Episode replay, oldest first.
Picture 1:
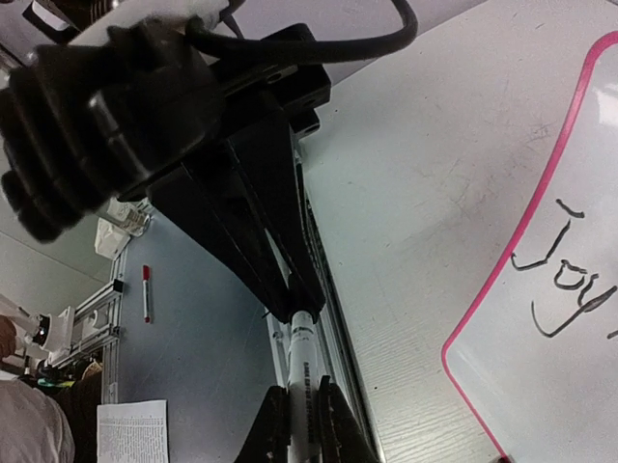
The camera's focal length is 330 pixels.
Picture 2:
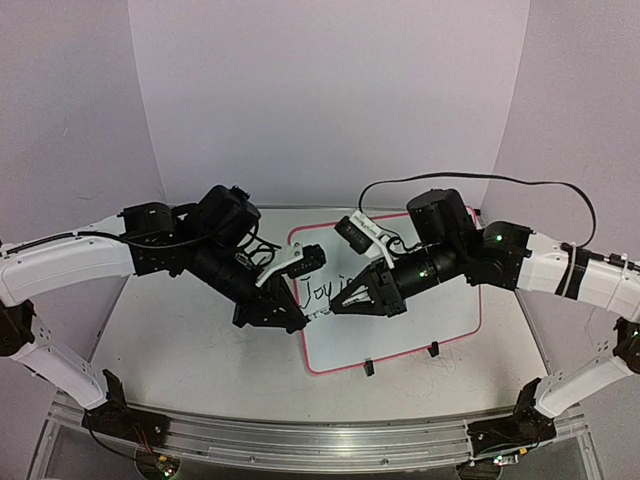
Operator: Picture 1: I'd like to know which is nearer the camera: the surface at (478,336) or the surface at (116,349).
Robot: the surface at (478,336)
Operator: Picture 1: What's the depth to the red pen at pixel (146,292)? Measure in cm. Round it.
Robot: 66 centimeters
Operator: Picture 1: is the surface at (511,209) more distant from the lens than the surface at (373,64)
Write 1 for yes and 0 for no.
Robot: 0
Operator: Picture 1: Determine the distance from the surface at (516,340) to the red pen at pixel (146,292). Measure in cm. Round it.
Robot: 68 centimeters
